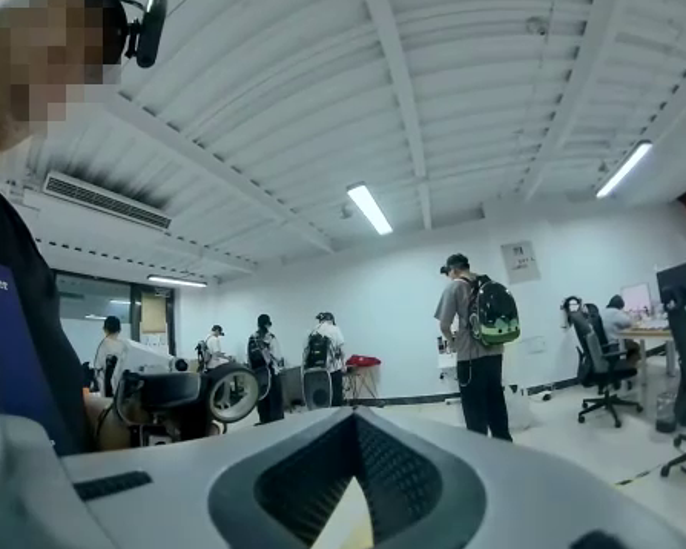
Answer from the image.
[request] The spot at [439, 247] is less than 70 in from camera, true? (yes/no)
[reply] No.
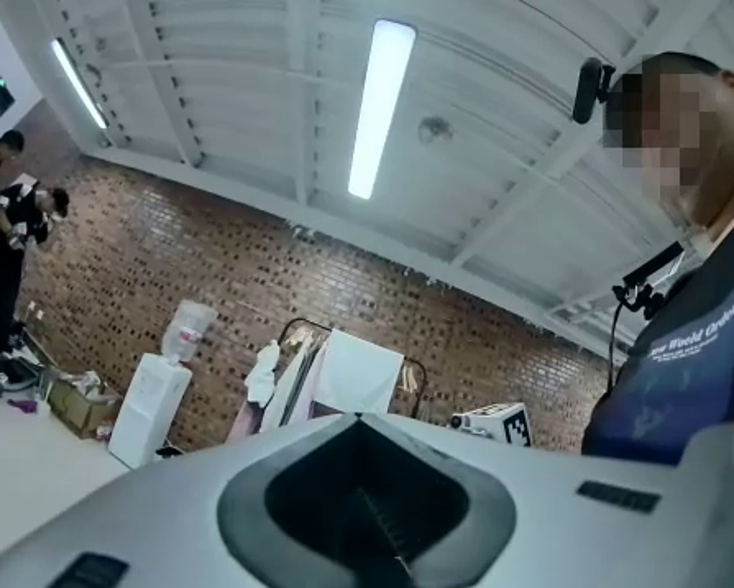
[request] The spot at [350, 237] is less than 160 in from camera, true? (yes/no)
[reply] Yes.
